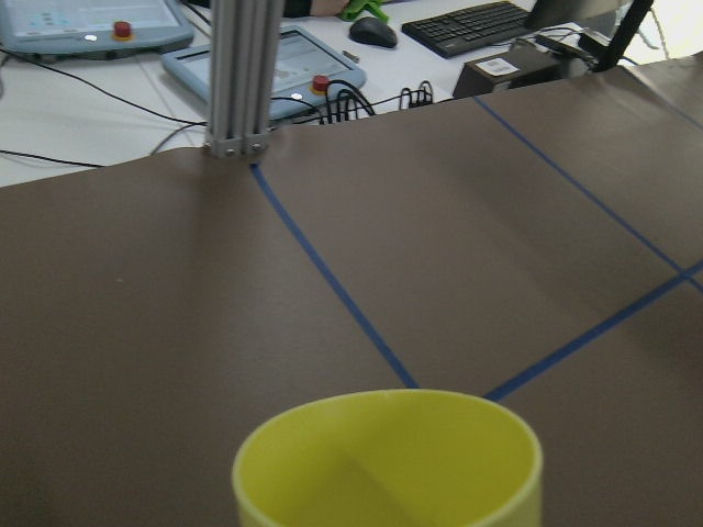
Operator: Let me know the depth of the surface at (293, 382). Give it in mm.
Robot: Approximately 408 mm.
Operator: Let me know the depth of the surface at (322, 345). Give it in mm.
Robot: Approximately 436 mm.
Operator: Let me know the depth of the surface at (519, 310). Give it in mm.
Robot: Approximately 512 mm.
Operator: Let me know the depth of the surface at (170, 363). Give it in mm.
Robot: Approximately 397 mm.
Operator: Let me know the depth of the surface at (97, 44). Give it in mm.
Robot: Approximately 809 mm.
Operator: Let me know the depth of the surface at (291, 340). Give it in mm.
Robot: Approximately 434 mm.
